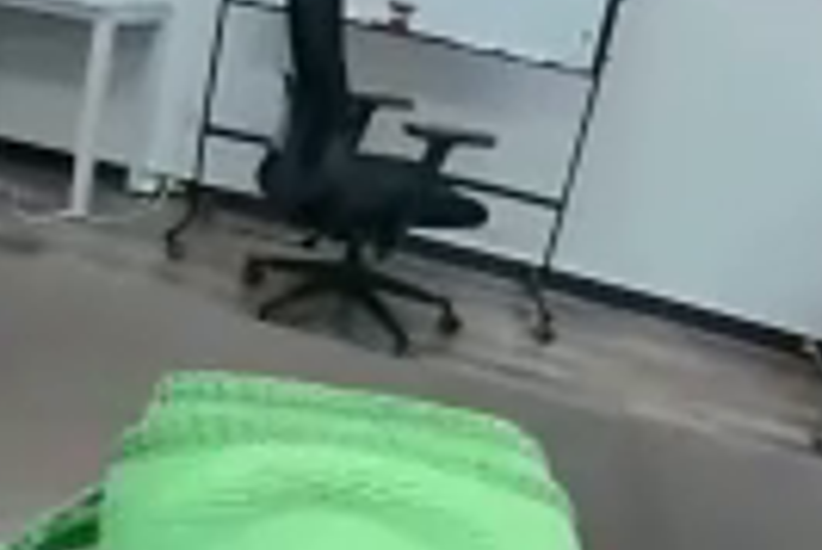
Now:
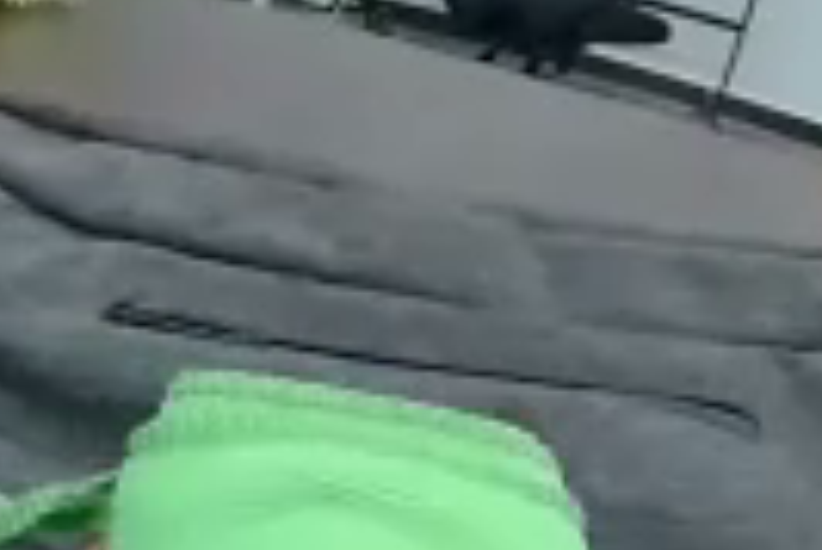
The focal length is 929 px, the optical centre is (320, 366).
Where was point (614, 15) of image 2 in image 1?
[431, 199]
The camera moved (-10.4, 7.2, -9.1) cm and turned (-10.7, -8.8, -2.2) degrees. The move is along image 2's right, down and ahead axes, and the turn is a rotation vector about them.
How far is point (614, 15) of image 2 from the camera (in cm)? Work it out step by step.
In image 1: (431, 199)
Lens distortion: too large to triangulate
Depth by eye ≈ 226.2 cm
